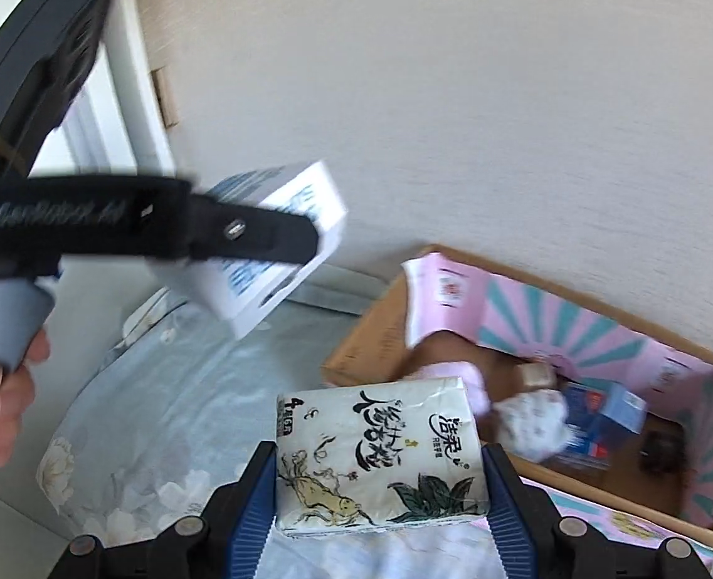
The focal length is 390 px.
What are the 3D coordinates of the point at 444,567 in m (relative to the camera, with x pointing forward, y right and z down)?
(0.216, 0.061, 0.195)

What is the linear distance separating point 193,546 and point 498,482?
0.07 m

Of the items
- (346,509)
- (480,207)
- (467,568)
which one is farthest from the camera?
(480,207)

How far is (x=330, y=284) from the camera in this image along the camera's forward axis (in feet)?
1.44

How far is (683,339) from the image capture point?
0.23 meters

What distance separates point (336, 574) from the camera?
216 millimetres

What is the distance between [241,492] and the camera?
0.08 meters

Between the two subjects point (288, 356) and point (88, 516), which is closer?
point (88, 516)

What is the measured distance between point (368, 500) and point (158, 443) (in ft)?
1.00

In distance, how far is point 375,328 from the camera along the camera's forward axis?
30.0 cm

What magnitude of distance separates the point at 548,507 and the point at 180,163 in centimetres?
52.5

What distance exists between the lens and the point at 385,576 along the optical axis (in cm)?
21.3

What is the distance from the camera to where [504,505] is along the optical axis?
0.08 m

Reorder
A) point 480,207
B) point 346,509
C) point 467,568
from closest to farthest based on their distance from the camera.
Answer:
point 346,509, point 467,568, point 480,207

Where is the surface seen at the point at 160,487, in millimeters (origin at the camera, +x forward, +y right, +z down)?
(275, -177, 166)

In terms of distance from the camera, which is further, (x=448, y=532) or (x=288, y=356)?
(x=288, y=356)

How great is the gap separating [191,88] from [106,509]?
1.506ft

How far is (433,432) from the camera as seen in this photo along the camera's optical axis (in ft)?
0.34

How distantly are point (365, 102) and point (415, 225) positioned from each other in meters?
0.12

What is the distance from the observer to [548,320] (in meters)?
0.29

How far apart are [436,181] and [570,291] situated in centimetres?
14.2

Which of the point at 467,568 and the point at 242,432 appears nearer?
the point at 467,568

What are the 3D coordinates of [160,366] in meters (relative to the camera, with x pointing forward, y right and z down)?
(0.394, -0.225, 0.081)
